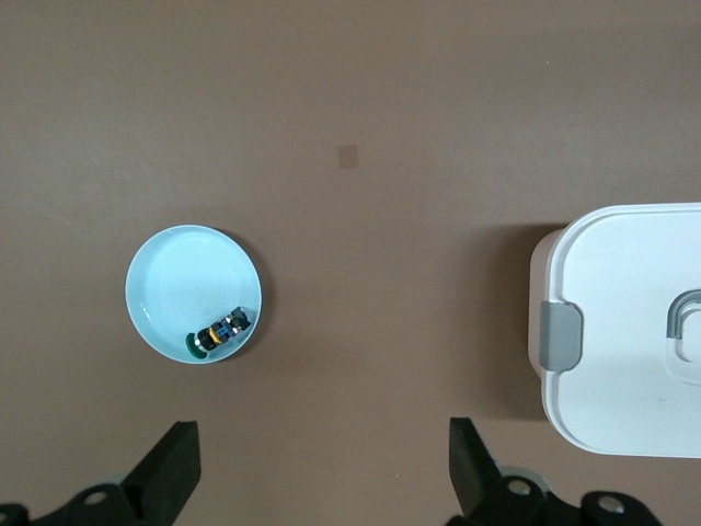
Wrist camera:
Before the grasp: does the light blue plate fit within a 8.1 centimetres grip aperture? No.
